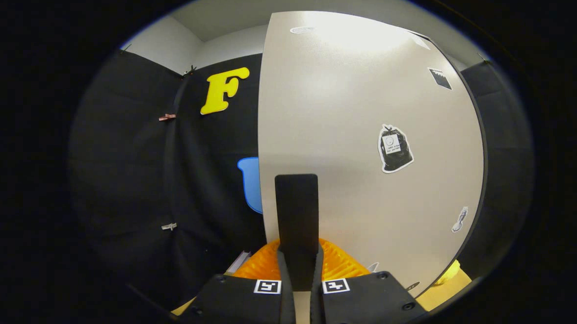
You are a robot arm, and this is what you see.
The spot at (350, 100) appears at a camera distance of 0.138 meters.
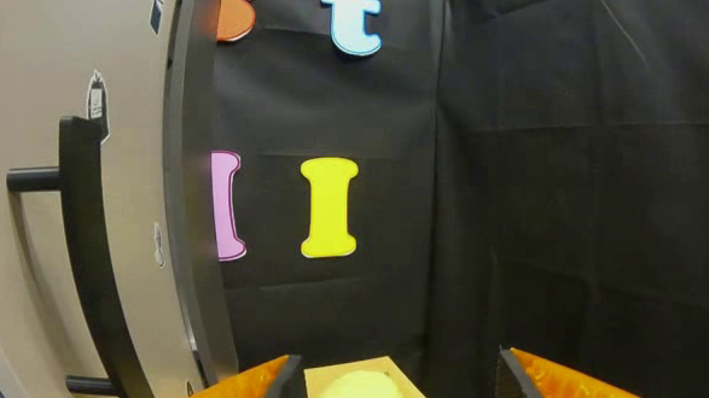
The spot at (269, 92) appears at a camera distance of 0.866 meters.
